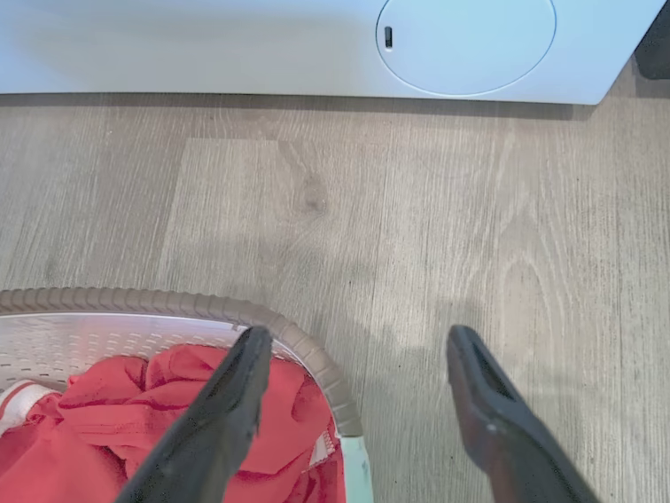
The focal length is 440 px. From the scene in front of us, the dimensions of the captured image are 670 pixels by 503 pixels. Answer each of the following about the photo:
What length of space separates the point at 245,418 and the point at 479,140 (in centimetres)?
33.6

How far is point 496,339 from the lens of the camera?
32.0 cm

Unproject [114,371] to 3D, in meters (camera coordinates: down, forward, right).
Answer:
(0.077, 0.283, -0.143)

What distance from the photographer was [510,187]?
0.351 m

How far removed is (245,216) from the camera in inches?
14.78

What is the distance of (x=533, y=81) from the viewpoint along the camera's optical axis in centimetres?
30.9

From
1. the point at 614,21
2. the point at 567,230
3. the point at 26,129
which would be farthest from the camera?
the point at 26,129

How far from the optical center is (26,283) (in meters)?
0.386

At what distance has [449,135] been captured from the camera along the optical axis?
0.371 metres

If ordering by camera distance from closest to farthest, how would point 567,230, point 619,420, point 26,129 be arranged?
point 619,420 → point 567,230 → point 26,129

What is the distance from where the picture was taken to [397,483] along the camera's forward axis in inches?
11.89

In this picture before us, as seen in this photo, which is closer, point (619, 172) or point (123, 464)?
point (123, 464)

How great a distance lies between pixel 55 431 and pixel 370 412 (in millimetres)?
212

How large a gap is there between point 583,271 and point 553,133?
0.392 feet

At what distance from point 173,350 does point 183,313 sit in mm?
71

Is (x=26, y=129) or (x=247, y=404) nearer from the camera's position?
(x=247, y=404)

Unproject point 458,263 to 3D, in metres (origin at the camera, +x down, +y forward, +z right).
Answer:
(0.010, 0.340, 0.096)

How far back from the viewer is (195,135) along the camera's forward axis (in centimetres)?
40.4

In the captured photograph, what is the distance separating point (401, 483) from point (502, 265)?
17.7 cm

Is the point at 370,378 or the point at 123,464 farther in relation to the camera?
the point at 370,378

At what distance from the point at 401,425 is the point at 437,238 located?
0.146 metres

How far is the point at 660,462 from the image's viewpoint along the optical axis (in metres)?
0.281

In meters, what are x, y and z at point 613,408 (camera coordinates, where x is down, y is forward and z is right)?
(0.111, 0.296, 0.197)
